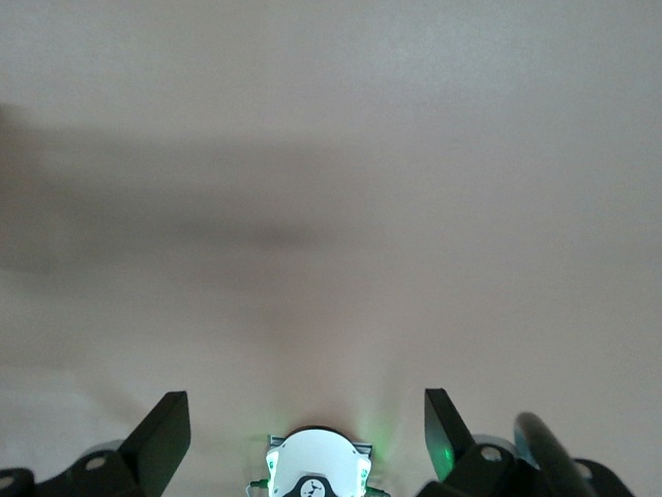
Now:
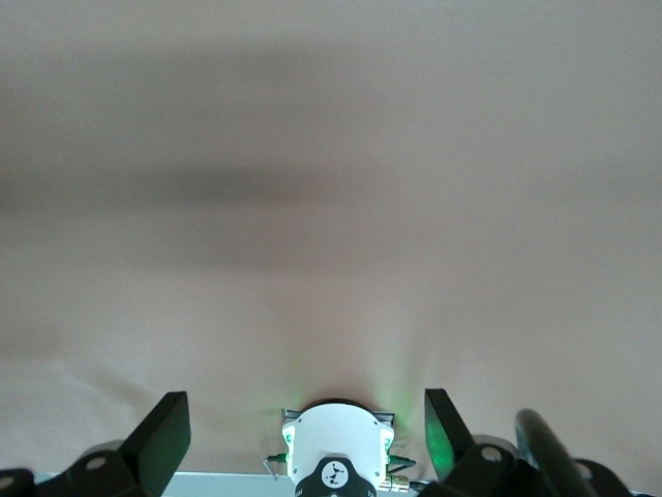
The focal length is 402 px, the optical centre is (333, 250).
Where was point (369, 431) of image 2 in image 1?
[348, 458]
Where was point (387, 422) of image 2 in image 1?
[365, 454]
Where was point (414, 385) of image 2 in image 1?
[391, 419]
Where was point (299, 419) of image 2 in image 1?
[283, 445]
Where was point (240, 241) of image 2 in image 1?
[248, 269]
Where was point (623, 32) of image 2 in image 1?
[544, 127]
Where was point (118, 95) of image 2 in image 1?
[169, 146]
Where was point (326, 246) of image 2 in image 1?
[319, 278]
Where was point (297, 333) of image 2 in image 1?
[288, 357]
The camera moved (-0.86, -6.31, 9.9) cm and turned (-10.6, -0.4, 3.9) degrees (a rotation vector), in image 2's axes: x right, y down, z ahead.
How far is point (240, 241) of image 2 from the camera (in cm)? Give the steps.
Same point in image 1: (248, 269)
Lens distortion: small
With the camera's turn undone = (248, 269) rotated by (10.6, 0.4, -3.9) degrees = (249, 200)
Disparity in y = 200 - 241 = -41 px
Pixels from centre = 200 - 250 = -50 px
Depth = (focal length × move down - pixels from centre × move ahead) / disparity = (402 × (-6.31) - (-50) × 9.9) / (-41) = (-2536.62 - (-495)) / (-41) = -2041.62 / (-41) = 49.8 cm
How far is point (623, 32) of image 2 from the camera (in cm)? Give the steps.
Same point in image 1: (544, 127)
Lens distortion: small
With the camera's turn undone = (544, 127) rotated by (10.6, 0.4, -3.9) degrees = (553, 23)
Disparity in x = 553 - 623 = -70 px
Pixels from centre = 553 - 333 = 220 px
Depth = (focal length × move right - pixels from centre × move ahead) / disparity = (402 × (-0.86) - 220 × 9.9) / (-70) = (-345.72 - 2178) / (-70) = -2523.72 / (-70) = 36.1 cm
